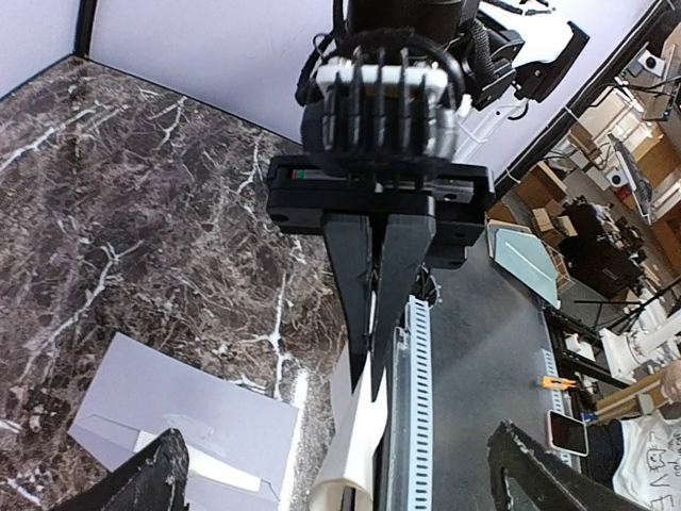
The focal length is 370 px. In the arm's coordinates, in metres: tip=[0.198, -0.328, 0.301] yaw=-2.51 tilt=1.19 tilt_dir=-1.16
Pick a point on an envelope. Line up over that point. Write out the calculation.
Envelope: at (143, 393)
Spot straight below the gripper: (198, 489)
Offset right in the image ≈ -0.069 m
Offset up in the image ≈ 0.085 m
Image right, in the arm's axes = (cos(yaw), sin(yaw)) = (cos(-2.51), sin(-2.51)) = (-0.807, -0.590)
Image up, in the arm's axes = (-sin(yaw), cos(yaw)) = (0.590, -0.807)
Move = offset right · image right + offset up · image up = -0.069 · (-0.807, -0.590) + 0.085 · (0.590, -0.807) = (0.106, -0.028) m
New position = tip + move = (0.198, -0.328) + (0.106, -0.028) = (0.304, -0.356) m
Distance to move = √(0.106² + (-0.028)²) = 0.110 m
Lined up already (within 0.02 m)? 0.110 ≥ 0.02, so no
